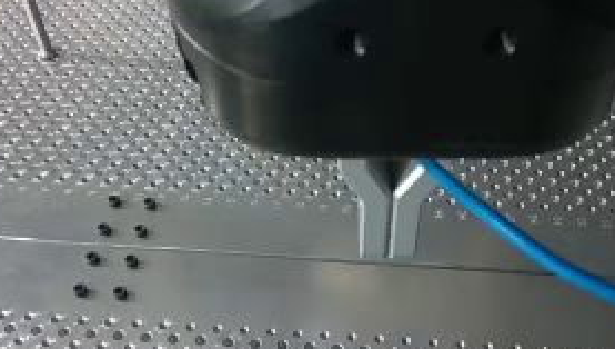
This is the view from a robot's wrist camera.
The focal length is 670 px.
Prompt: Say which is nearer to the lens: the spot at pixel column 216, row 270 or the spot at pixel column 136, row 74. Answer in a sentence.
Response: The spot at pixel column 216, row 270 is the nearer one.

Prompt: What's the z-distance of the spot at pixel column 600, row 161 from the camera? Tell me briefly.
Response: 61.1 cm.

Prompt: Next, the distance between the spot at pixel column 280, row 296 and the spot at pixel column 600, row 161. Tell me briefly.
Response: Close to 32.3 cm.

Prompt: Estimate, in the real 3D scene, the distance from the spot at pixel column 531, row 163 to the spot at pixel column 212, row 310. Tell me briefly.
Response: Just about 31.6 cm.

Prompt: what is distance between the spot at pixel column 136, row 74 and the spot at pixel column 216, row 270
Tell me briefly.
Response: Close to 26.5 cm.

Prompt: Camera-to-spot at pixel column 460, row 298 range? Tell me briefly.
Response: Roughly 51.2 cm.

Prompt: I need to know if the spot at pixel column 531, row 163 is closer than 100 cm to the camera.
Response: Yes

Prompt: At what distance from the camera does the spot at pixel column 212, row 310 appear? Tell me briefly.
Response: Around 50.9 cm.

